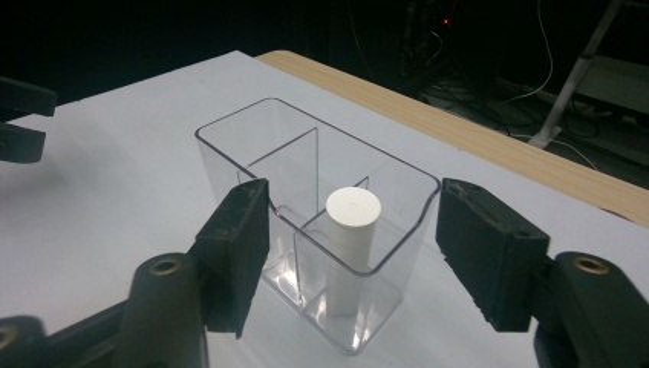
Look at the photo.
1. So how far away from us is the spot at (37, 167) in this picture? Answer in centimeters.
Approximately 32.7 centimeters.
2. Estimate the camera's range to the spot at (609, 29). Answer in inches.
Somewhere near 48.2 inches.
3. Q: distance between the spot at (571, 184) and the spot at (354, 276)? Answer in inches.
Just about 12.7 inches.
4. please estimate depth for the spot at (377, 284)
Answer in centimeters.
It's roughly 14.9 centimeters from the lens.
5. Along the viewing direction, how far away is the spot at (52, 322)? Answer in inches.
Around 8.3 inches.
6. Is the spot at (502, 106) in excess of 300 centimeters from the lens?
No
